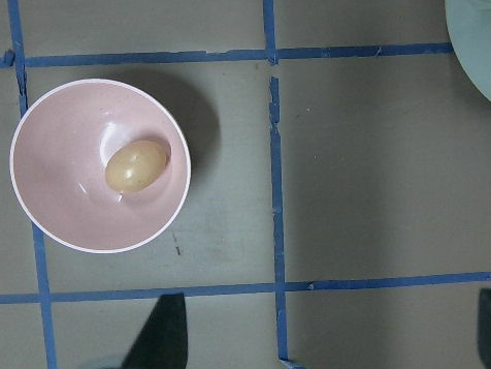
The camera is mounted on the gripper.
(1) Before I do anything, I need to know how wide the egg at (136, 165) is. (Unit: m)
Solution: 0.042
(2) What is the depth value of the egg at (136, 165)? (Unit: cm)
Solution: 43.0
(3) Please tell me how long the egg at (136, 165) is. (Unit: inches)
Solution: 2.5
